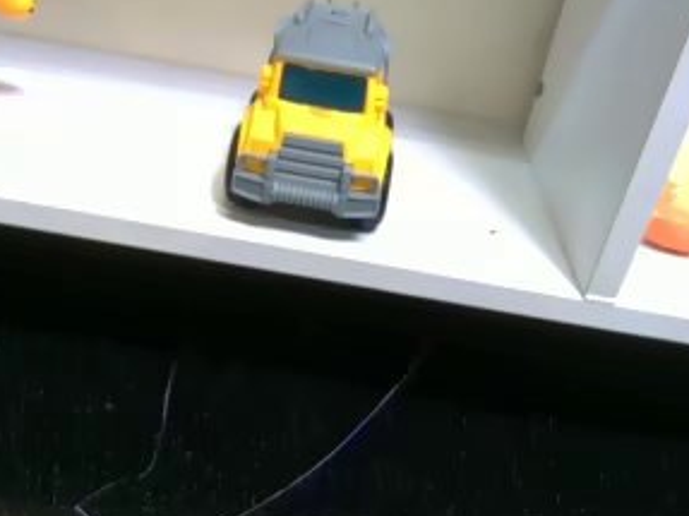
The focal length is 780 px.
**Question:** Edge to edge, how wide is the yellow toy truck at pixel [313, 150]? Report lengths in inches.
**Answer:** 2.1 in

**Question:** how far away is the yellow toy truck at pixel [313, 150] from the camera in this shot
Report lengths in inches.
**Answer:** 11.1 in

